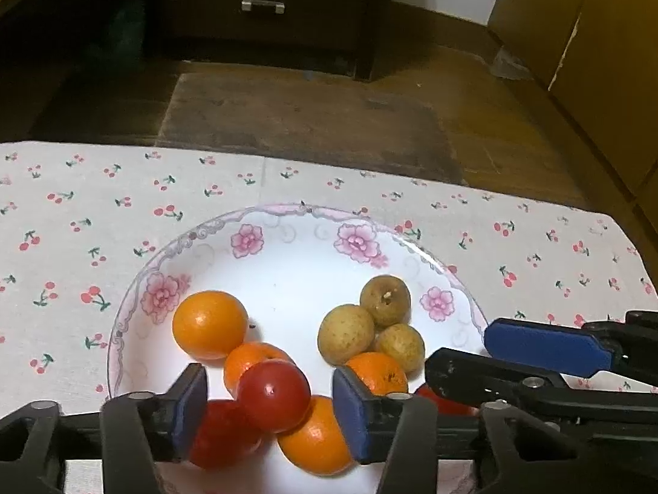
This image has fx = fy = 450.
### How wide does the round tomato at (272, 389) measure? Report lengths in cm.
2.7 cm or so.

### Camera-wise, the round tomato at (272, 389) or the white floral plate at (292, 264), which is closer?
The round tomato is closer.

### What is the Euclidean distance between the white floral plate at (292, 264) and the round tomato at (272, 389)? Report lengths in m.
0.103 m or so.

